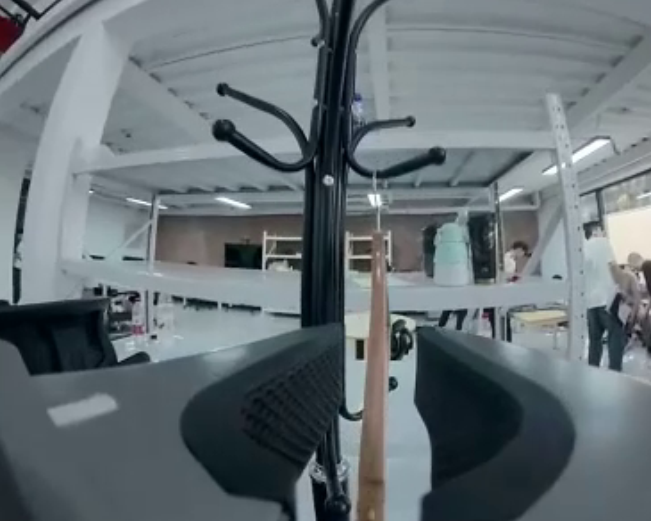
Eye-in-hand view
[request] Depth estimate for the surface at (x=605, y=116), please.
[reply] Somewhere near 155 centimetres.
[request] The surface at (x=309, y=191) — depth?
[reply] 30 centimetres.
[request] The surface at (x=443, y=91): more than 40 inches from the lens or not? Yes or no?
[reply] Yes
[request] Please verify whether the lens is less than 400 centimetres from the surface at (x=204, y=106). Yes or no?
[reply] Yes
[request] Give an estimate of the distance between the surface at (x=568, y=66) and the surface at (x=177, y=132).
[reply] Estimated: 388 centimetres.
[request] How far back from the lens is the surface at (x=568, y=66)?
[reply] It's about 111 centimetres away.
